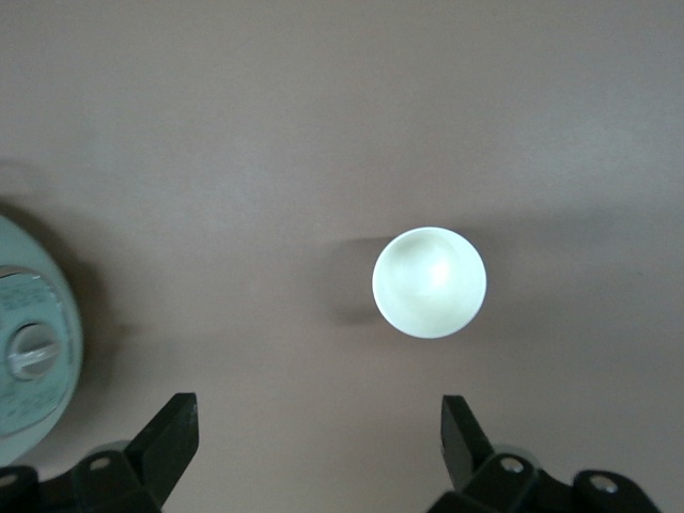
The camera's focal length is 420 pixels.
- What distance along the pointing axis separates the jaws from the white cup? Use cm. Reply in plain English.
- The forward distance from the fingertips along the gripper's pointing direction to the white cup is 18.3 cm.
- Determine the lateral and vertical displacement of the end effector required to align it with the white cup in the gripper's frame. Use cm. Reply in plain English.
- To point right at the white cup, I need to shift 7.9 cm to the right and 3.6 cm up.
